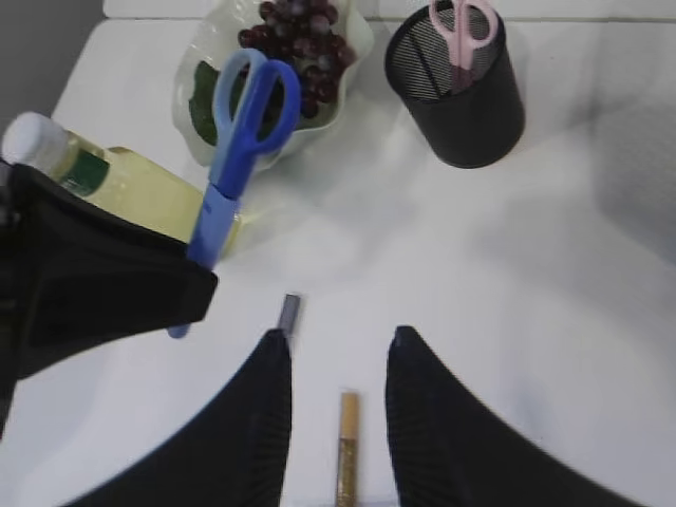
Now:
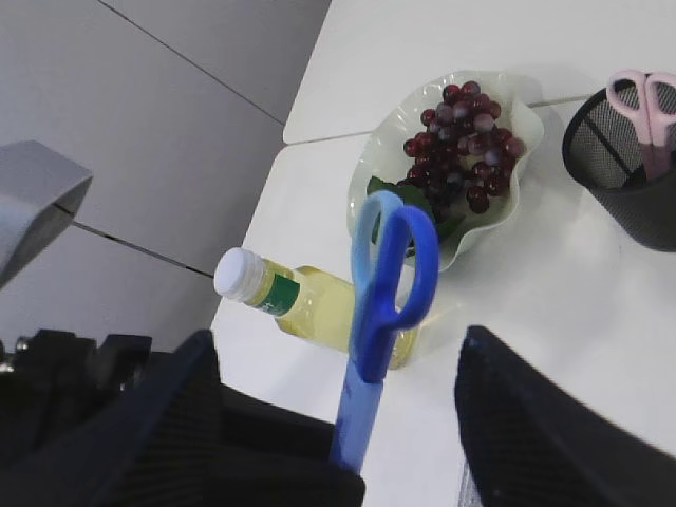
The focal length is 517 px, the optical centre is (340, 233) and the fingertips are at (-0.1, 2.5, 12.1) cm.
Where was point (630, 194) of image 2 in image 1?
[437, 105]
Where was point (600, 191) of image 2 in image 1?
[413, 103]
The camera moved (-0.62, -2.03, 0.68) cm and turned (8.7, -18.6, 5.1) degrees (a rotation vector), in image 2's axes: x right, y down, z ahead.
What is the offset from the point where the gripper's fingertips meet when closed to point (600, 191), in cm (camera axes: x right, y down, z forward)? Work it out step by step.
Same point in image 1: (413, 103)
Lens distortion: small
With the camera's turn undone = (413, 103) rotated by (-8.7, 18.6, -5.1) degrees = (585, 161)
Disparity in y = 161 - 191 = -30 px
Pixels from centre = 161 - 233 = -72 px
Depth = (focal length · move down - pixels from centre · move ahead) / disparity = (517 · (-2.03) - (-72) · 0.68) / (-30) = (-1049.51 - (-48.96)) / (-30) = -1000.55 / (-30) = 33.4 cm
Right of the camera = (x - centre x) · depth / focal length = (600 - 340) · 33.4 / 517 = 16.8 cm
Down from the camera = (y - centre y) · depth / focal length = (191 - 233) · 33.4 / 517 = -2.7 cm
From the fingertips = (right, down, depth) - fingertips = (16.8, -2.7, 33.4) - (-0.1, 2.5, 12.1) = (16.9, -5.2, 21.3) cm
Between the fingers? no
